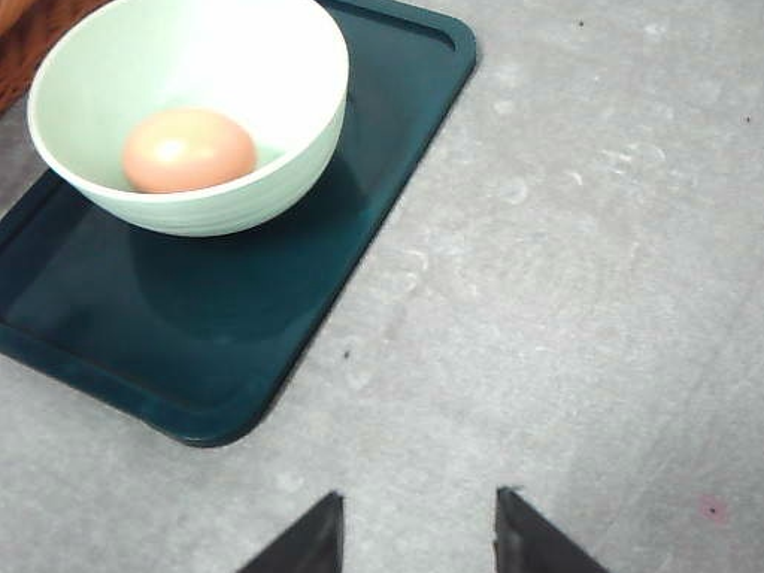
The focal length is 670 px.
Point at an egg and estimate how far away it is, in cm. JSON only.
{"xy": [184, 149], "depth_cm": 28.3}
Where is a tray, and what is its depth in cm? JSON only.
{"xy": [181, 330], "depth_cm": 29.4}
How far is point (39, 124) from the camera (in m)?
0.276
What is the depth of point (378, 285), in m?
0.307
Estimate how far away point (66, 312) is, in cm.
30.0
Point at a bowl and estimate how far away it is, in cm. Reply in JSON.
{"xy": [260, 60], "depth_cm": 32.7}
